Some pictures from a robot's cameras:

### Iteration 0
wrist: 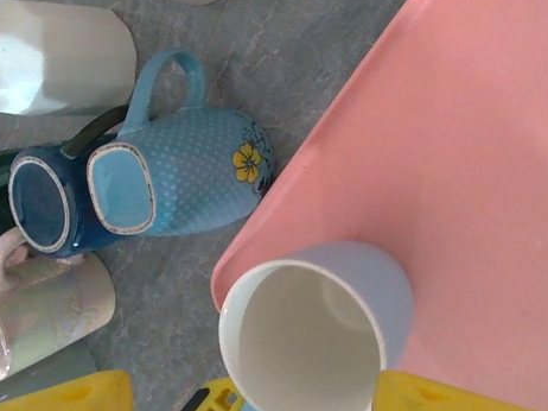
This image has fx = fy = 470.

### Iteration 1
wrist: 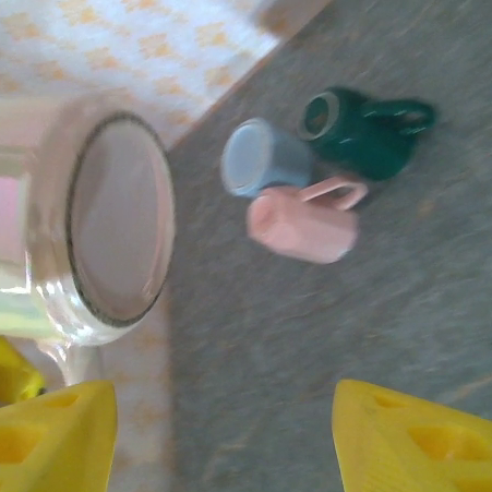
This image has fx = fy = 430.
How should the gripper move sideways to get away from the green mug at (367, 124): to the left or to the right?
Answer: left
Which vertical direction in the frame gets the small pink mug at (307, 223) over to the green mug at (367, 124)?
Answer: up
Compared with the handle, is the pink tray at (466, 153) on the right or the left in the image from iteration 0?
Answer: right
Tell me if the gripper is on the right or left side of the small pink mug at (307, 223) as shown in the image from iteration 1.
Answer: left
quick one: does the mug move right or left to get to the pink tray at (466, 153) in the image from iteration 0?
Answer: right
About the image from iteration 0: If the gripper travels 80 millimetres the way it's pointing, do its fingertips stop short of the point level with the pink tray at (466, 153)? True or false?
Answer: true
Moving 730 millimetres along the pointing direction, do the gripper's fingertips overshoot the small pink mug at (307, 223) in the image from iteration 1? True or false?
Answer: true
